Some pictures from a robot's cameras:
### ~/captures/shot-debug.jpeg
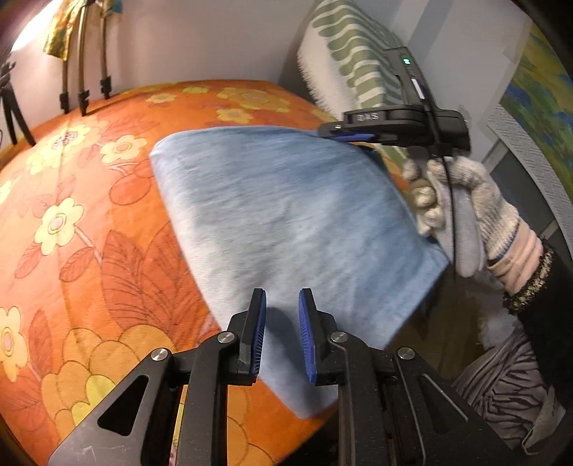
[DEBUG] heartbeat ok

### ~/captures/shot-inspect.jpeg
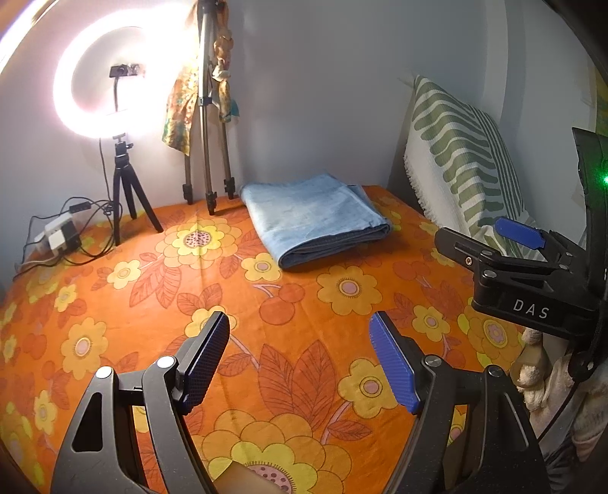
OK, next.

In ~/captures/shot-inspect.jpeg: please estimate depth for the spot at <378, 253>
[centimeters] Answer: About 43.7 cm.
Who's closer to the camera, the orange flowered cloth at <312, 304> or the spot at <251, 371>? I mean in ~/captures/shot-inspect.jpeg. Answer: The spot at <251, 371> sits closer.
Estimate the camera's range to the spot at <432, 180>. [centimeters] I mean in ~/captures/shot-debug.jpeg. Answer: That's 17.6 cm.
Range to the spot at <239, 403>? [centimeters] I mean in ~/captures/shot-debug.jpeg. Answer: That's 11.1 cm.
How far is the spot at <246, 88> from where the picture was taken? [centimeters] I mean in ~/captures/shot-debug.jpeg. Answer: The camera is 47.6 cm from the spot at <246, 88>.
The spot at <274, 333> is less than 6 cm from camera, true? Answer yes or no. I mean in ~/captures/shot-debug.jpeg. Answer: no
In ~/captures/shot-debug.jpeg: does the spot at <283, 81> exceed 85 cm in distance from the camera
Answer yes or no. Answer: no
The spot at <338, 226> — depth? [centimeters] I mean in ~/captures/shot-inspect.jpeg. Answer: It's about 43.0 cm away.
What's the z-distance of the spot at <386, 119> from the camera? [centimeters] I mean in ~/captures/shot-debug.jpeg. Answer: It's about 16.0 cm away.
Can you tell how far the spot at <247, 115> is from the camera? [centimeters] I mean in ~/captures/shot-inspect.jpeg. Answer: The depth is 47.8 cm.
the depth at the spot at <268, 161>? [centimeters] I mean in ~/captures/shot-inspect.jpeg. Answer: I'd say 57.5 cm.
